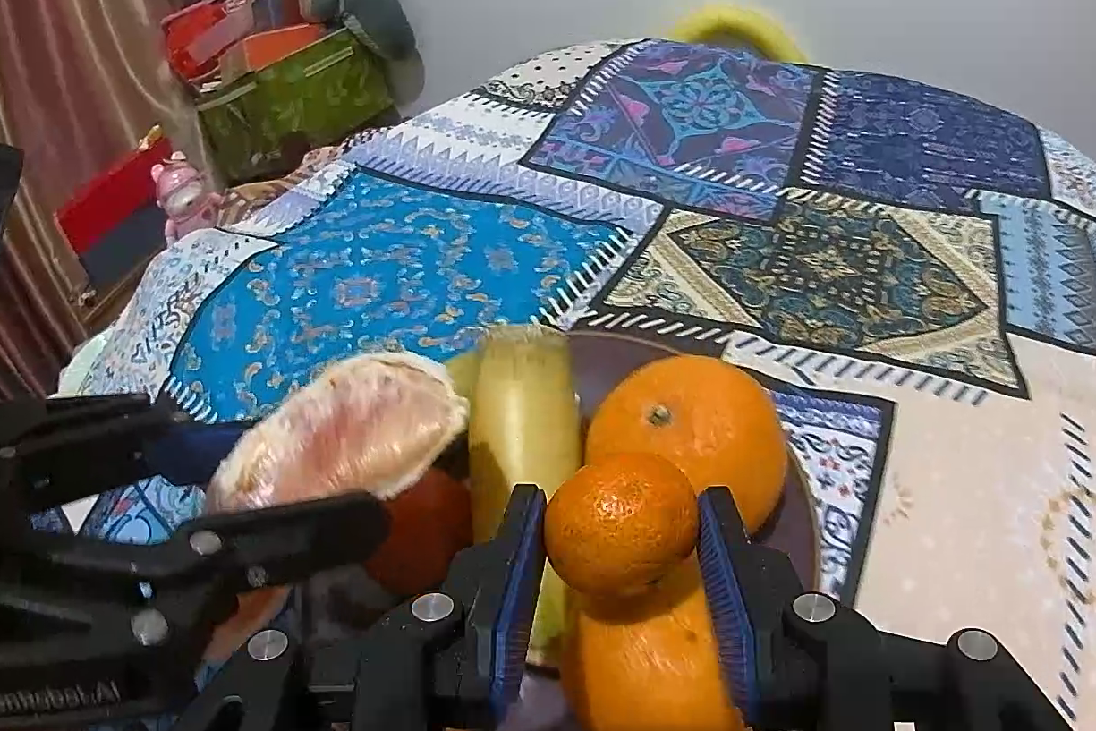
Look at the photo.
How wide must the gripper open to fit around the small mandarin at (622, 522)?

I'd estimate 3.4 centimetres.

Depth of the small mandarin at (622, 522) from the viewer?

Its depth is about 10.7 centimetres.

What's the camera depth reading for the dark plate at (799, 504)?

It's about 18.2 centimetres away.

